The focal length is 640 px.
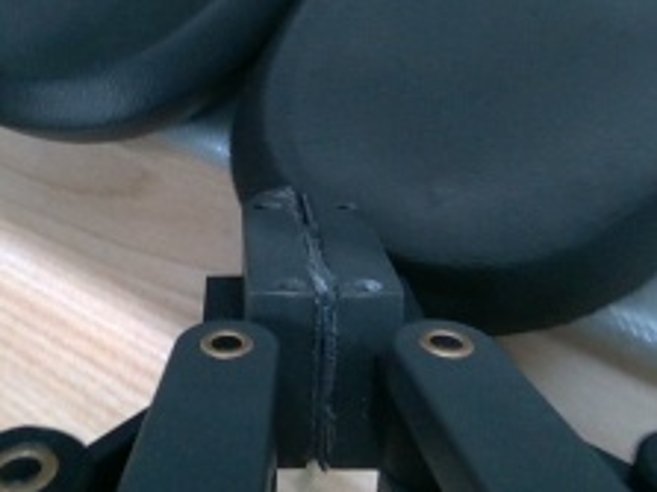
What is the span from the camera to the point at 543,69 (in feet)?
0.40

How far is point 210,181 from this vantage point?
6.18 inches

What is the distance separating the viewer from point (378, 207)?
110 millimetres

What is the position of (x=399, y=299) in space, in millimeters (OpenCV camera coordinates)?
(8, 6, 78)

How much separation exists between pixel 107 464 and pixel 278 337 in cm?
2.5

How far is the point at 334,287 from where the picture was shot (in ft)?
0.26

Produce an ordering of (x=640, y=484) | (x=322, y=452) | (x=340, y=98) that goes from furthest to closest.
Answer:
(x=340, y=98) > (x=322, y=452) > (x=640, y=484)

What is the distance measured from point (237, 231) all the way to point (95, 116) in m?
0.04

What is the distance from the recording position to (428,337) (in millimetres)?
76

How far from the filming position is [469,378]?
0.225ft

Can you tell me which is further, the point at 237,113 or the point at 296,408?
the point at 237,113

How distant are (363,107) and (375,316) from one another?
53 mm

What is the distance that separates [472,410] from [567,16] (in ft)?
0.30

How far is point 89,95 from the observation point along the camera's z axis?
127 millimetres

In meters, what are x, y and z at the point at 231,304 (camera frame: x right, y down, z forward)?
(-0.013, 0.008, 0.087)

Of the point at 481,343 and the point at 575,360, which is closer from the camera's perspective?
the point at 481,343

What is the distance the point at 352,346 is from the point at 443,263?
3.4 centimetres

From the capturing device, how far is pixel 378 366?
0.08 meters

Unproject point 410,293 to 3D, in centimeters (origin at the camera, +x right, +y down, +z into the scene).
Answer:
(1.3, 0.7, 10.5)

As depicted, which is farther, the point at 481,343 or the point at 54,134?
the point at 54,134

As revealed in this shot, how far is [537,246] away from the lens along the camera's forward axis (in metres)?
0.11

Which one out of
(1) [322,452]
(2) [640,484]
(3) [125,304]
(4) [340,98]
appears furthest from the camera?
(3) [125,304]

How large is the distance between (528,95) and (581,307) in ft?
0.12
